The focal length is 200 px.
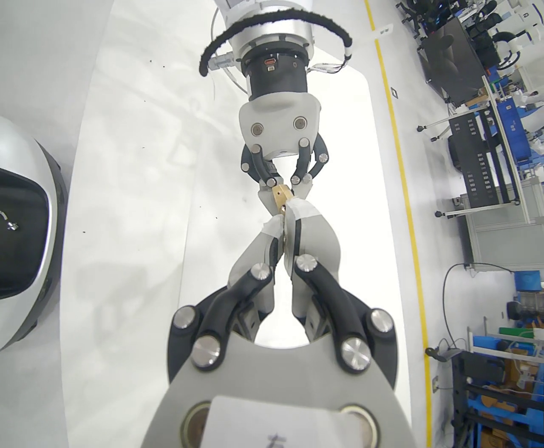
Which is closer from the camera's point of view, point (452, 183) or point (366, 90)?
point (366, 90)

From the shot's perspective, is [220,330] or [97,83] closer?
[220,330]

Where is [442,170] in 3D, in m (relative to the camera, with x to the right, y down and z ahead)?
(2.273, -0.628, 2.685)

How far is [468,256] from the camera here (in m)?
2.562

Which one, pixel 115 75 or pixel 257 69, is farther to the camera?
pixel 115 75

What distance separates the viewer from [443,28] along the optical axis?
3.041 meters

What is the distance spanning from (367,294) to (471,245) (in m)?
3.391

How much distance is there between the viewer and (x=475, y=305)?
242.1 centimetres

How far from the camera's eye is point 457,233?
250.3 cm

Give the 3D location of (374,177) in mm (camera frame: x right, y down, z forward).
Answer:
(249, -98, 506)

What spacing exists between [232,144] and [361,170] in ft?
1.034

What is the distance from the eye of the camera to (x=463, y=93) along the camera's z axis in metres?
3.405

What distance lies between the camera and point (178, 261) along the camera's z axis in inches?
10.09

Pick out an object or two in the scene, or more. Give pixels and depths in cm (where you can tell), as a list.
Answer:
- key (284, 242): 11.6 cm
- lock (279, 198)

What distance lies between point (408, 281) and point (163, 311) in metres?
2.028

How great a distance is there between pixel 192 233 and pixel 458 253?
10.539ft

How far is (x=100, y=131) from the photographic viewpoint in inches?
9.59

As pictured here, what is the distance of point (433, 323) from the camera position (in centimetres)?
182.0
